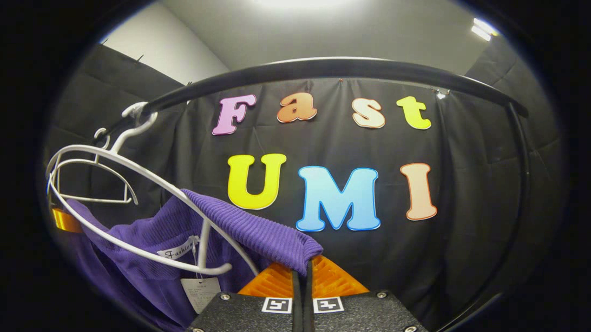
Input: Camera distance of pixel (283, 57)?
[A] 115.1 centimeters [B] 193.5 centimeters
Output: B
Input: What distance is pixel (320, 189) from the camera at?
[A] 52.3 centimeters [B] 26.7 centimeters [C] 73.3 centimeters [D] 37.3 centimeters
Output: C
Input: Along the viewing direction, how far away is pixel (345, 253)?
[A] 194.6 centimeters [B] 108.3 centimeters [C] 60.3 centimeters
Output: C
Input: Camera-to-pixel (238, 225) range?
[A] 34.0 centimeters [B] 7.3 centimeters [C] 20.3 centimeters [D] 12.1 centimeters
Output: D
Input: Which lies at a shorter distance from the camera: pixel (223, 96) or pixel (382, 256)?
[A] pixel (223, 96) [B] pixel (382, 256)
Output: B
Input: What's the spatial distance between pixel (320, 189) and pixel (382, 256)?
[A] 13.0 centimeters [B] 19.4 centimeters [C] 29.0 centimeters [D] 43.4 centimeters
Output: D
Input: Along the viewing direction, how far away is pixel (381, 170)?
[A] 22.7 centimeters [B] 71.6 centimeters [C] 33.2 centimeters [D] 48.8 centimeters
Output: B
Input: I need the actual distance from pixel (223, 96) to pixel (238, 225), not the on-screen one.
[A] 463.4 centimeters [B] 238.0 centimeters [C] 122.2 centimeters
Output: C
